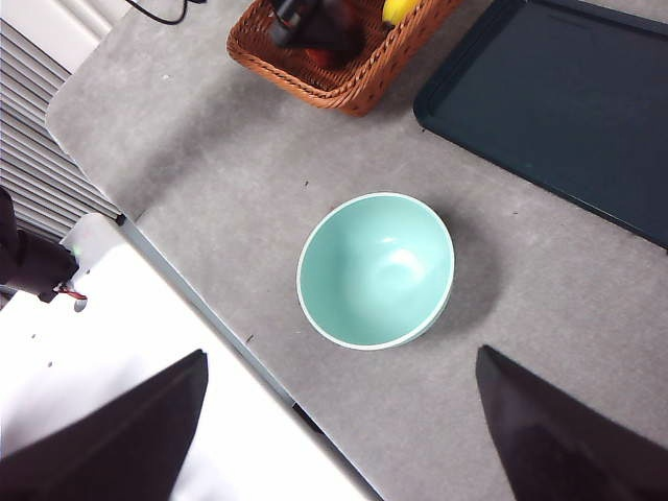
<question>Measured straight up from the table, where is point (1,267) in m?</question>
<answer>0.082 metres.</answer>
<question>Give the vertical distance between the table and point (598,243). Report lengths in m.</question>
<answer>0.000 metres.</answer>
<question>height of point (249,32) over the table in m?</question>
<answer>0.050 metres.</answer>
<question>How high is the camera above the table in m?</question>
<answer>0.359 metres.</answer>
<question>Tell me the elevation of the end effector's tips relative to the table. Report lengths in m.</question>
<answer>0.243 metres.</answer>
